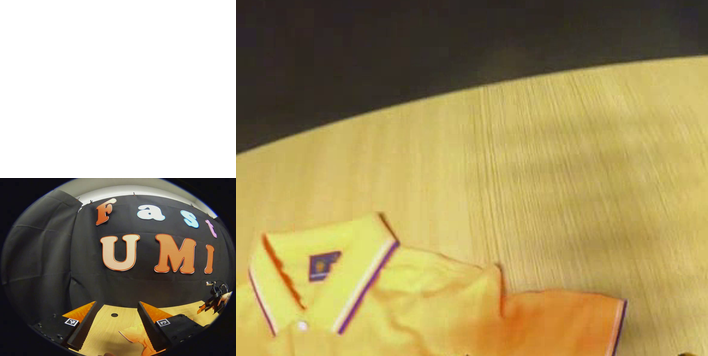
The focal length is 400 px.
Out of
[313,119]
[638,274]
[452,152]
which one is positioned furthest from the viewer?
[313,119]

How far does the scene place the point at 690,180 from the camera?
304 millimetres

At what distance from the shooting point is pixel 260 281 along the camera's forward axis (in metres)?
0.345

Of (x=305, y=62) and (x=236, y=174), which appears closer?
(x=305, y=62)

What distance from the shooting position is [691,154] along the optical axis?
32.0 centimetres

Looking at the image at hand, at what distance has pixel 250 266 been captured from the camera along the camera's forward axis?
0.361 meters

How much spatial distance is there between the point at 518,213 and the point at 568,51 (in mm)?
204

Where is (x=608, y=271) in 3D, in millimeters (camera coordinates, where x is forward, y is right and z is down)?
(278, 104, 82)

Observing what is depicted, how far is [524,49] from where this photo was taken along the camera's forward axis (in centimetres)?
38.3

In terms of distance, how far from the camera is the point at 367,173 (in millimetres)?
409

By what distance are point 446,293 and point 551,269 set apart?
8.8cm

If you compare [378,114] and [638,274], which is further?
[378,114]

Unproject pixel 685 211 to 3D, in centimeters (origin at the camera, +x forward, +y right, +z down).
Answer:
(28.8, 17.8, 3.1)

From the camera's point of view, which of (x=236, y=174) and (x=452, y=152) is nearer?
(x=452, y=152)

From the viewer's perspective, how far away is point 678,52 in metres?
0.380

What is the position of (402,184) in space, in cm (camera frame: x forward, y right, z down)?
(38.6, -7.1, 0.7)

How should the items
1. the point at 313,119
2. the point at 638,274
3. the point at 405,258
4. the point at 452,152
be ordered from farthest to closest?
the point at 313,119 → the point at 452,152 → the point at 405,258 → the point at 638,274

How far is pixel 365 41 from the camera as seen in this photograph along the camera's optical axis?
0.352m

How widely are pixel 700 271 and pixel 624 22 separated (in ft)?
0.916

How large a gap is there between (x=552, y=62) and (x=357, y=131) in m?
0.243

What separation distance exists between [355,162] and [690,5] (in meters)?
0.401

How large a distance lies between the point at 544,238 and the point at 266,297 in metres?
0.285

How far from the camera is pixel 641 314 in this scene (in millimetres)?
249
